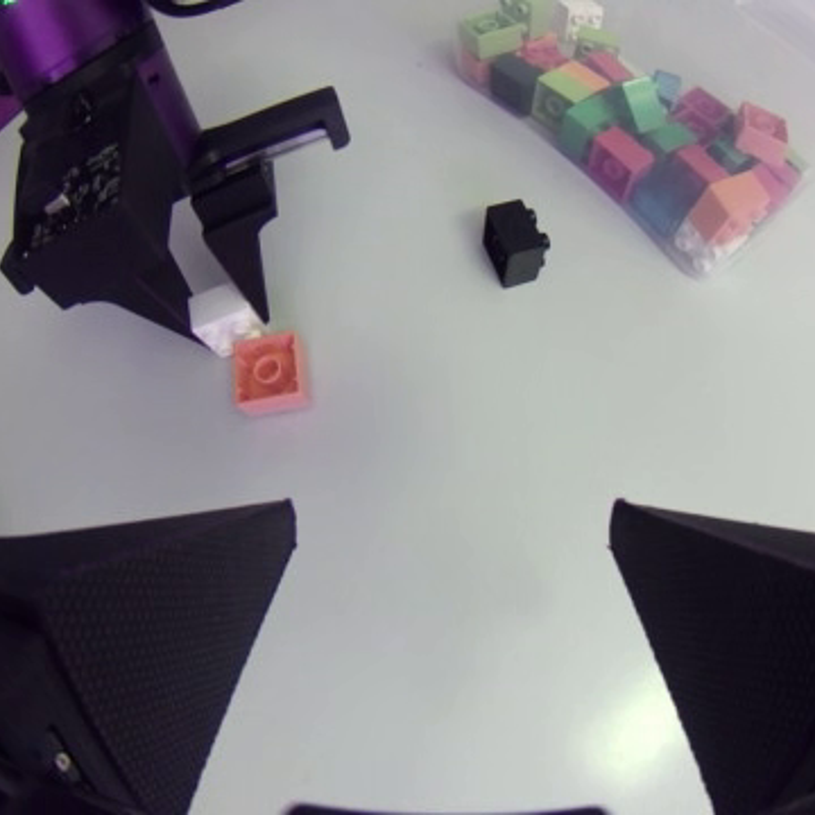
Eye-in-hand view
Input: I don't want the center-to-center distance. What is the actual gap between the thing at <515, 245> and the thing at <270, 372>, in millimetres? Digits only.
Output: 102
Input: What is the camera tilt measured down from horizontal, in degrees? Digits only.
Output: 73
